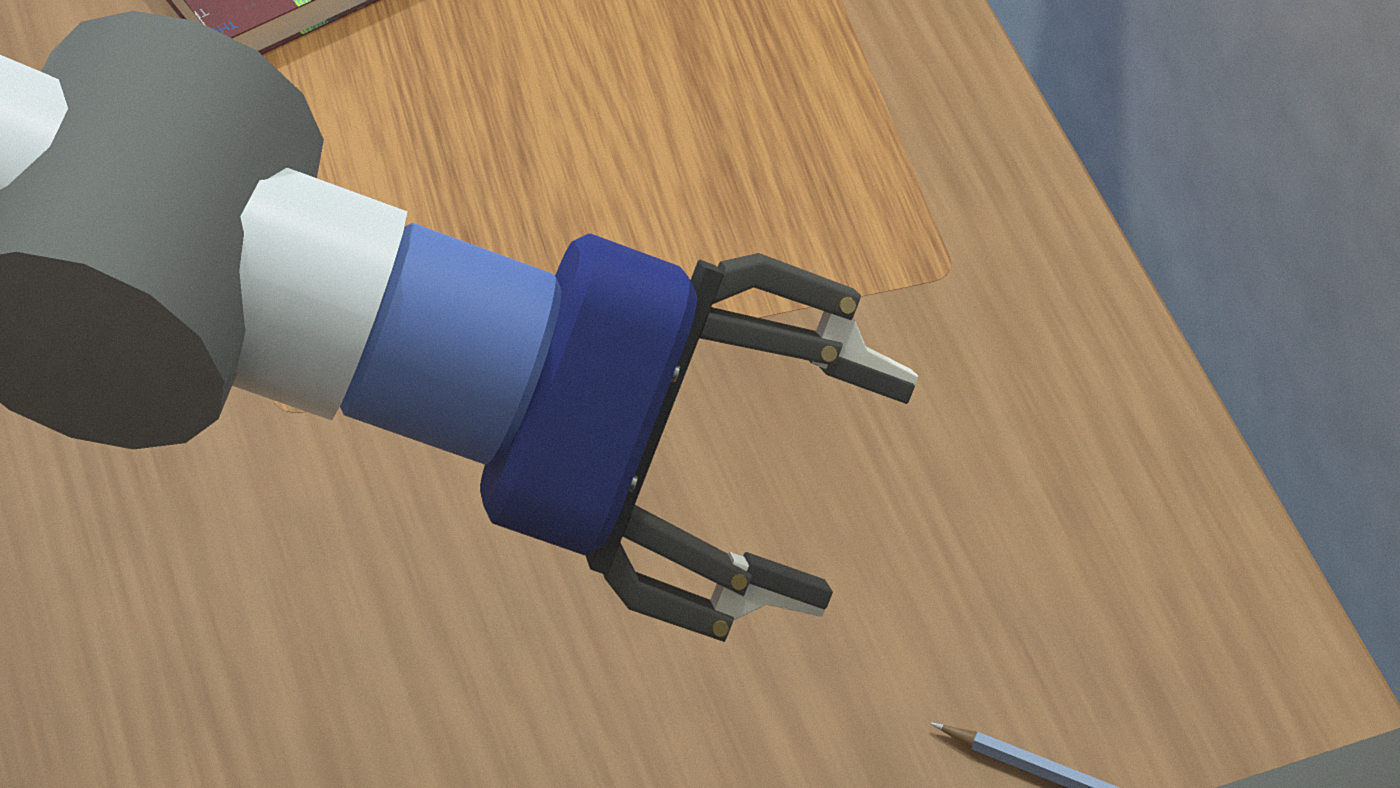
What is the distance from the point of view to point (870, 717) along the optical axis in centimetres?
98.5

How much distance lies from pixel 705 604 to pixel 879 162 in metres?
0.34

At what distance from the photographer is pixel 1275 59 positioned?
156.7 centimetres

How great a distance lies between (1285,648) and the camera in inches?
39.51

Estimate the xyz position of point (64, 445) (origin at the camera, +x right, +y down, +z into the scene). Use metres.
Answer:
(-0.232, 0.019, 1.051)

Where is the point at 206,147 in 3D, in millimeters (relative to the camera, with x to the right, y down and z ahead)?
(-135, -67, 784)

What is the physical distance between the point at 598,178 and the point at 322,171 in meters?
0.11

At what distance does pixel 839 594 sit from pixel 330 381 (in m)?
0.28

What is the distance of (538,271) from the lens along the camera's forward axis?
0.82 meters

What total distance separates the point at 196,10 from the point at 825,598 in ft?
1.48

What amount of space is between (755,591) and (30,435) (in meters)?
0.34

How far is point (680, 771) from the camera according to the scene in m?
0.97

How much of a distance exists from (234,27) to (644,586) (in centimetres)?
41.3

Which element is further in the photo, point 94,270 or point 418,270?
point 418,270

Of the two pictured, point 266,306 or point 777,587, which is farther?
point 777,587

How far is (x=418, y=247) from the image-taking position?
0.81 m

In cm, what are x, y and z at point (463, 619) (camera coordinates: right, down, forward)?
(-8.3, 7.9, 100.7)

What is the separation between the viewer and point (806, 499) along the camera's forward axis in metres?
1.04

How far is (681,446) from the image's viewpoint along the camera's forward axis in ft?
3.46

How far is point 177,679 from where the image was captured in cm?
99.2
